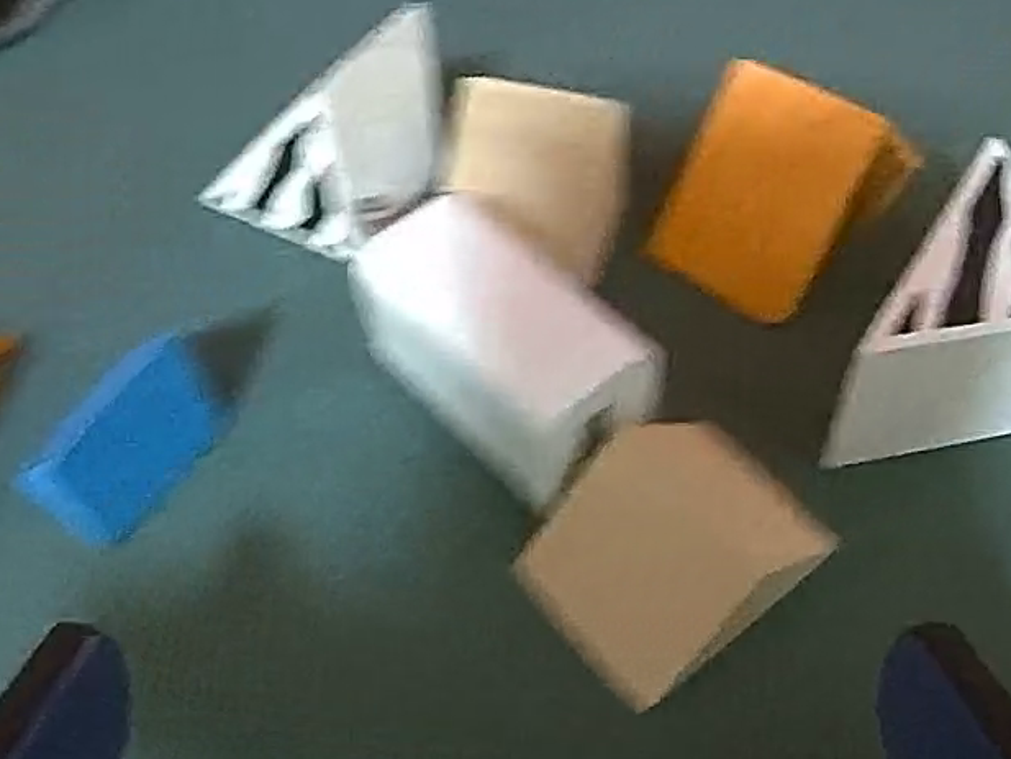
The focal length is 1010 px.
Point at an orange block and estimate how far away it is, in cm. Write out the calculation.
Pixel: (782, 168)
Endpoints: (731, 307), (833, 96)
Size in the image = sqrt((833 - 731)^2 + (307 - 96)^2) = 234 px
Physical size ≈ 4.1 cm
Distance from the camera = focal length * physical size / size in the image = 1010 * 4.1 / 234 = 17.7 cm
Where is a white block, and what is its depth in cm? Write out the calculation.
Pixel: (490, 338)
Endpoints: (384, 231), (604, 435)
Size in the image = sqrt((604 - 384)^2 + (435 - 231)^2) = 300 px
Physical size ≈ 4.4 cm
Distance from the camera = focal length * physical size / size in the image = 1010 * 4.4 / 300 = 14.8 cm
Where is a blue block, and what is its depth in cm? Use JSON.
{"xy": [154, 420], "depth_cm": 15.0}
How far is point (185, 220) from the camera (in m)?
0.201
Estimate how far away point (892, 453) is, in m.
0.151
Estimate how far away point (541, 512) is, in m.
0.153
